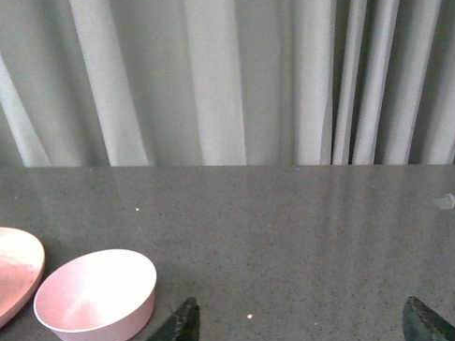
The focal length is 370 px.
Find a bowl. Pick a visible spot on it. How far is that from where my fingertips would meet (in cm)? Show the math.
Where the fingertips would meet: at (299, 307), depth: about 10.0 cm
Bowl: at (95, 298), depth: about 42.5 cm
Ahead = object depth - fingertip depth = 42.5 - 10.0 = 32.5 cm
Right of the fingertips: about -20.8 cm
Down from the fingertips: about 6.3 cm
Total distance = sqrt(ahead^2 + right^2 + down^2) = sqrt(32.5^2 + (-20.8)^2 + 6.3^2) = 39.1 cm
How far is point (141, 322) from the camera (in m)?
0.382
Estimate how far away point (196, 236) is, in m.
0.537
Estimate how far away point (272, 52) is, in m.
0.626
